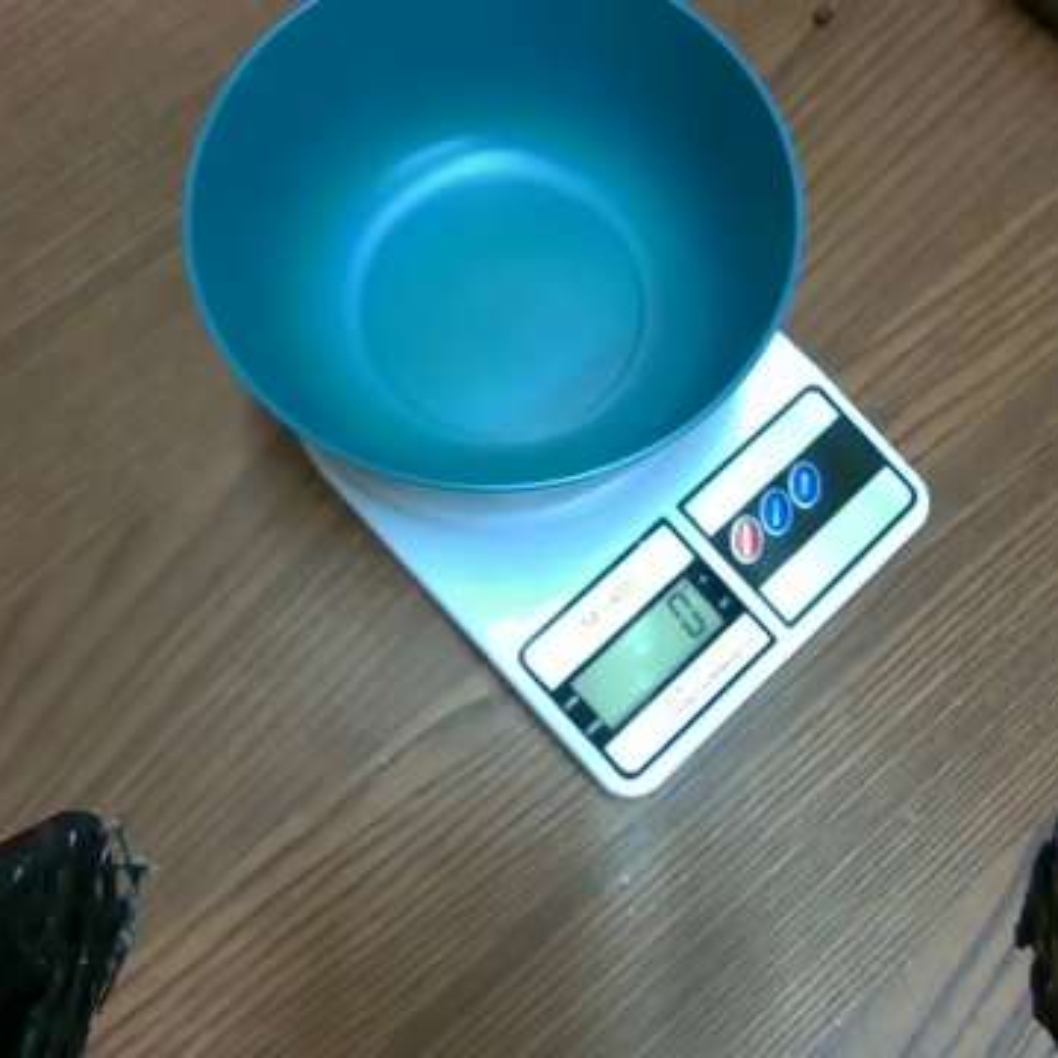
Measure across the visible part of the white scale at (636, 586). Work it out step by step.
Real size ~ 15.0 cm
Edge pixels: (471, 633), (795, 347)
Size in pixels = sqrt((795 - 471)**2 + (633 - 347)**2) = 432 px
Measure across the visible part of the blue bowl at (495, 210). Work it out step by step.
Real size ~ 16.3 cm
Edge pixels: (189, 245), (800, 245)
Size in pixels = 800 - 189 = 611 px
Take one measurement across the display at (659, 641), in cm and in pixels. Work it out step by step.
Real size ~ 5.1 cm
Edge pixels: (594, 707), (704, 597)
Size in pixels = sqrt((704 - 594)**2 + (707 - 597)**2) = 156 px
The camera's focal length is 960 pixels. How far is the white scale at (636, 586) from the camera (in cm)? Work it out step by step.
Depth = focal length * real size / size in pixels = 960 * 15.0 / 432 = 33.3 cm
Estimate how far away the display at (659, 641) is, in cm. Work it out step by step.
Depth = focal length * real size / size in pixels = 960 * 5.1 / 156 = 31.4 cm
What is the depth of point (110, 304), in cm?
35.5
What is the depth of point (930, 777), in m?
0.320
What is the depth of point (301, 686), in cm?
32.0
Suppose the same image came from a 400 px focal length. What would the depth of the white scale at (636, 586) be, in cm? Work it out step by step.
Depth = focal length * real size / size in pixels = 400 * 15.0 / 432 = 13.9 cm
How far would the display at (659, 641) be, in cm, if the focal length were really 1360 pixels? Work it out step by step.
Depth = focal length * real size / size in pixels = 1360 * 5.1 / 156 = 44.5 cm
